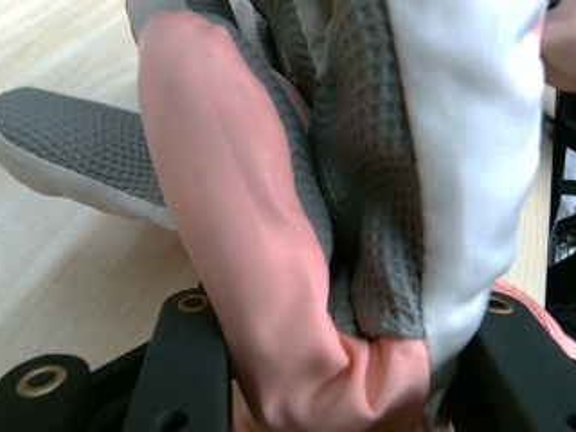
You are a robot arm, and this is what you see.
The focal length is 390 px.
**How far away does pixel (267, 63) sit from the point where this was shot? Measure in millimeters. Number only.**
63

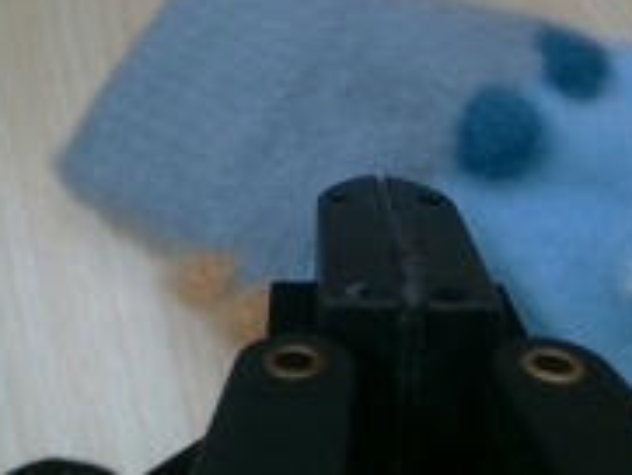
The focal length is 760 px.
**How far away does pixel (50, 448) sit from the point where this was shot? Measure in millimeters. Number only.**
118

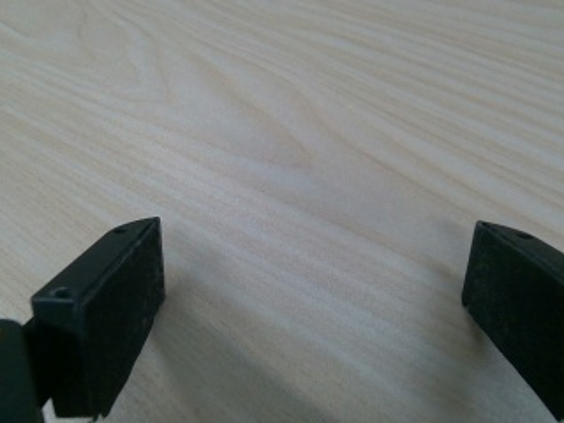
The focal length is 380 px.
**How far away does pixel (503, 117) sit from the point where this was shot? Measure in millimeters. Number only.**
135

